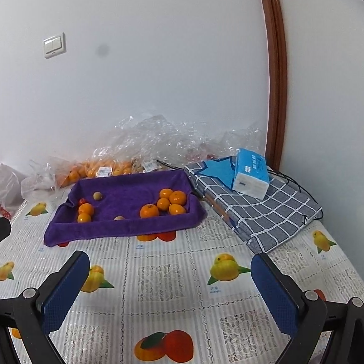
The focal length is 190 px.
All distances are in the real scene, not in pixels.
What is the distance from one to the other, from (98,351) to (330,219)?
68.0cm

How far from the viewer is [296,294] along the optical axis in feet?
0.214

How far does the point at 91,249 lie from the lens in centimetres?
35.1

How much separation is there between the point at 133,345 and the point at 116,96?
0.684 meters

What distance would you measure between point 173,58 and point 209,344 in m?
0.745

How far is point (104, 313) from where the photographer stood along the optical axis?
0.232 meters

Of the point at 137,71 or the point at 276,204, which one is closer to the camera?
the point at 276,204

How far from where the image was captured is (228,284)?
0.916 feet

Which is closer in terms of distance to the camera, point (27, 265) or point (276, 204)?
point (27, 265)

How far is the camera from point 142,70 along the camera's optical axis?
1.851 feet

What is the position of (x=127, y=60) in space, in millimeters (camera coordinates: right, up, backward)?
(-178, 415, -538)

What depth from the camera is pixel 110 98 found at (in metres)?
0.592

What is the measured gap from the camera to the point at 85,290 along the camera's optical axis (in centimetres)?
26.3

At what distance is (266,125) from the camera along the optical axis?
0.711m

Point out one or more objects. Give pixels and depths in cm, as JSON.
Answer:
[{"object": "blue tissue pack", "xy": [251, 173], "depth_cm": 45.2}, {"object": "purple towel", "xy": [117, 226], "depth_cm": 37.6}]

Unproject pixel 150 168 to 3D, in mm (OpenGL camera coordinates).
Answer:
(-99, 41, -593)

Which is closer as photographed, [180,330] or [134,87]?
[180,330]

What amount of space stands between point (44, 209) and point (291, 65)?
37.82 inches
